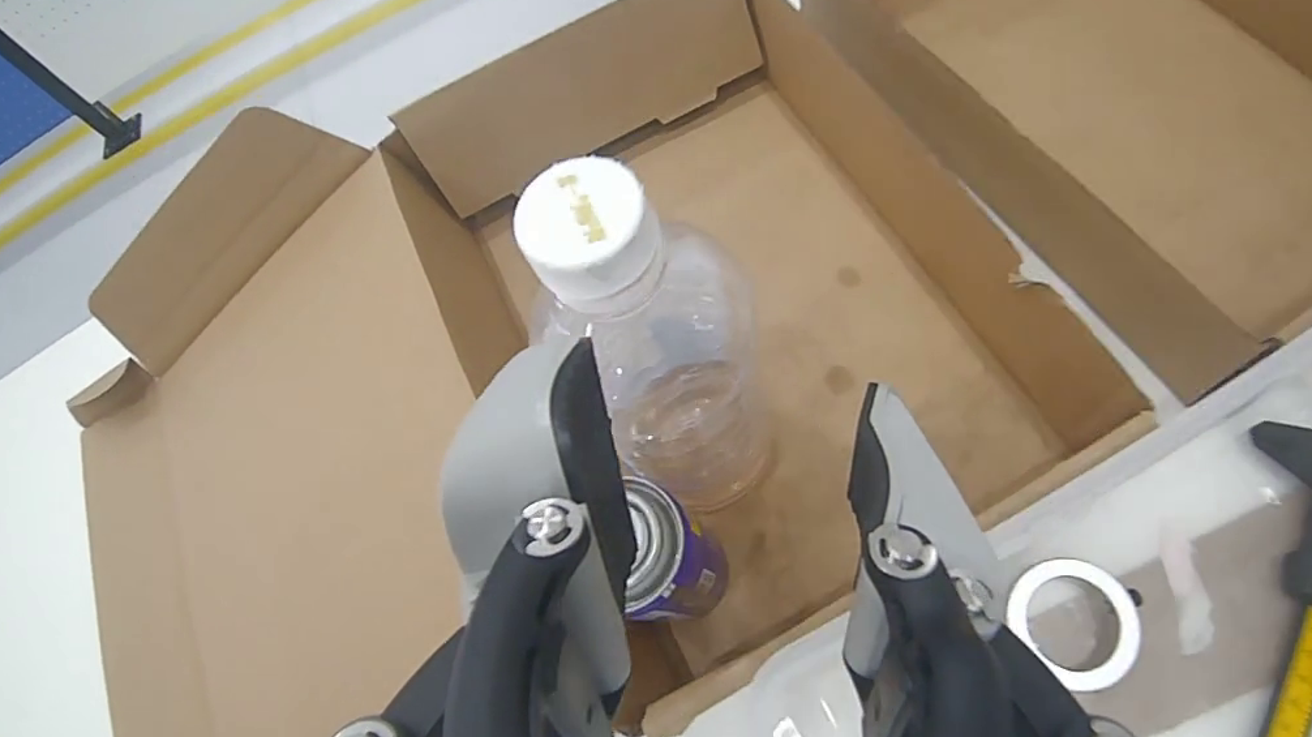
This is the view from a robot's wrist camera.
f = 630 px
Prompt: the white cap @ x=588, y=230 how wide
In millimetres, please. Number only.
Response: 29

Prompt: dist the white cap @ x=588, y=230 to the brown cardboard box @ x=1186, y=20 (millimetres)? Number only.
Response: 419

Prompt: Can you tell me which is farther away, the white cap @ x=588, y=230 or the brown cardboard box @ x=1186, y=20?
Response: brown cardboard box

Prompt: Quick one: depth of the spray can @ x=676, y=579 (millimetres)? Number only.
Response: 198

